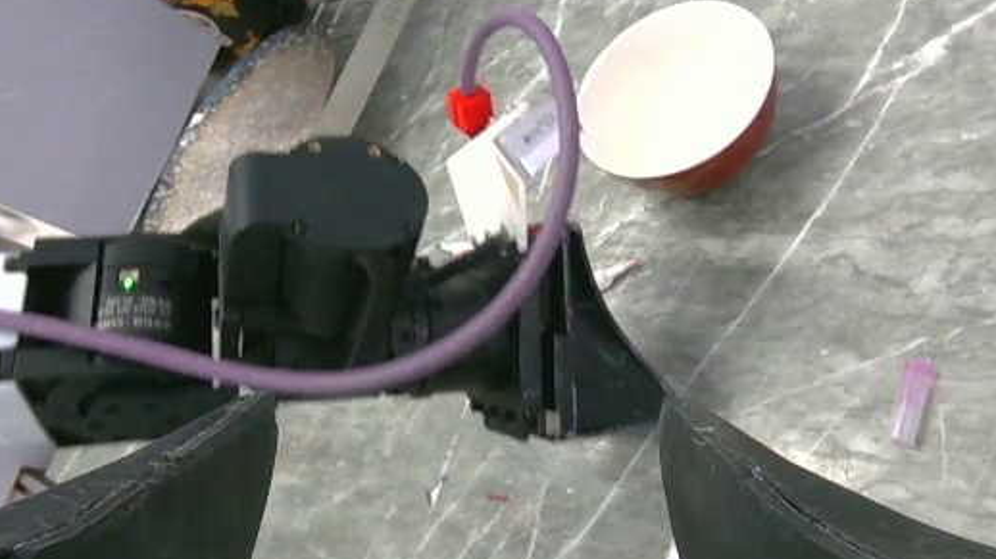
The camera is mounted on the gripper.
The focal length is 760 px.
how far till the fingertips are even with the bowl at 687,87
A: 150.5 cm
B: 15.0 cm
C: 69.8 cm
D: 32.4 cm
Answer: D
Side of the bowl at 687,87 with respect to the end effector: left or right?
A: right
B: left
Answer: A
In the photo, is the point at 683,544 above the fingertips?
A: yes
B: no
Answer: B
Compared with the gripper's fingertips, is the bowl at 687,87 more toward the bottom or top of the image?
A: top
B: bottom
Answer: A
